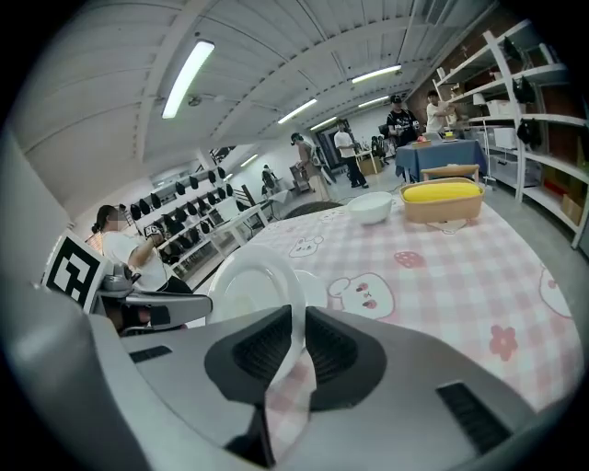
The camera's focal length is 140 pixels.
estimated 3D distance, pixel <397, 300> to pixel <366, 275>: 0.057 m.
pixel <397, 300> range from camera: 0.134 m.
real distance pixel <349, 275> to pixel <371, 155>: 5.084 m.
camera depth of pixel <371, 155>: 3.823 m.
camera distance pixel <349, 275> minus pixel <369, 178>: -3.612 m.
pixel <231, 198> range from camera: 1.850 m.
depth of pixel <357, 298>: 0.162 m.
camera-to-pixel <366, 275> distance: 0.186 m.
